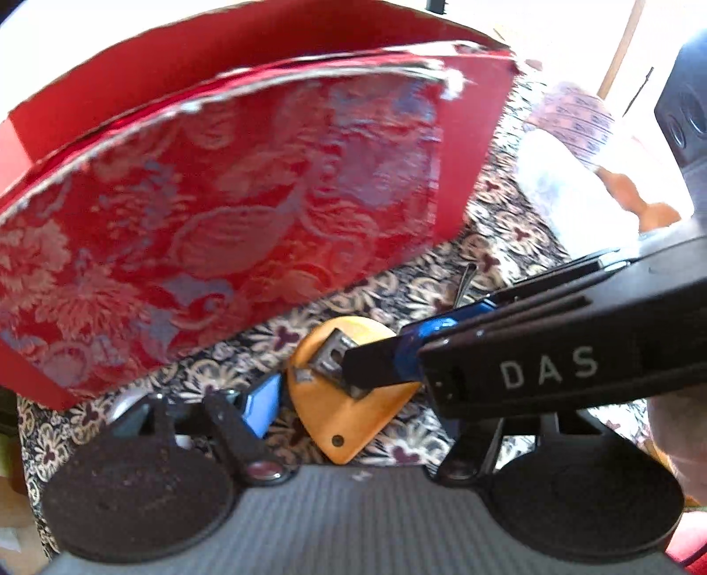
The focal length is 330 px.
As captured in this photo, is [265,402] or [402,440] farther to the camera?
[402,440]

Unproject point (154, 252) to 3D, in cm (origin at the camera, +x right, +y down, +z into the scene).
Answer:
(-6.7, -1.3, 8.9)

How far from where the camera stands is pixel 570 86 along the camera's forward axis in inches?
6.94

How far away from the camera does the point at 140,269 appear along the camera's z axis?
90mm

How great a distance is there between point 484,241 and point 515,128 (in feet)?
0.594

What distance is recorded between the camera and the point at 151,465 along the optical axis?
53 mm

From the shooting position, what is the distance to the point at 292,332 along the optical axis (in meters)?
0.162

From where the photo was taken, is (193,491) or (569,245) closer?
(193,491)

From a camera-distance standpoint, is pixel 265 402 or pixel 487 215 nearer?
pixel 265 402

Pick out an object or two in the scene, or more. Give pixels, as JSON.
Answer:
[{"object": "red brocade box", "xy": [229, 230]}]

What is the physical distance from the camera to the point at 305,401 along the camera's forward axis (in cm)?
12.3

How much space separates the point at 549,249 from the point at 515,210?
0.129 ft

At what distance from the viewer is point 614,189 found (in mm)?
218

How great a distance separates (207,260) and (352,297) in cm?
8.5

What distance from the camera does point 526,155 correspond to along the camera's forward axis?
202mm

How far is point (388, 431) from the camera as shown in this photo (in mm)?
141

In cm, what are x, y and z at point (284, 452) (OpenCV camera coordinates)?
(-3.5, 7.0, 13.0)

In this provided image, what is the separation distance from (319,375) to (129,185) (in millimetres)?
96
